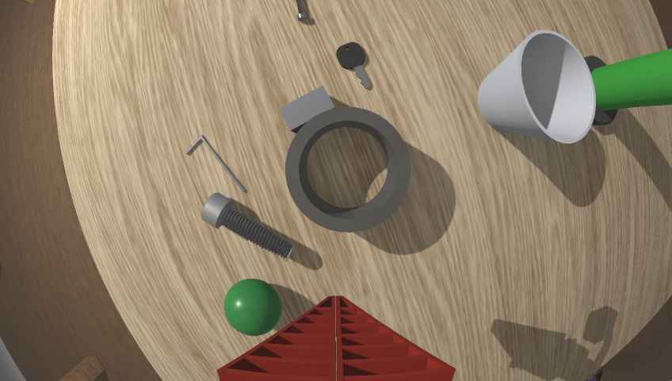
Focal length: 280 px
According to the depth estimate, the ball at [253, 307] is 22.4 centimetres from the camera.
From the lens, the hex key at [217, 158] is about 25.8 centimetres away.
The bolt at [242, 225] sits 24.7 centimetres from the camera.
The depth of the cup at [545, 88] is 20.9 centimetres.
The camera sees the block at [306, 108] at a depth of 22.4 centimetres.
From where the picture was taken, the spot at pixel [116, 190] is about 26.8 centimetres away.
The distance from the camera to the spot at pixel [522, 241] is 26.6 centimetres.
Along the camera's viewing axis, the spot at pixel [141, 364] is 102.5 centimetres out.
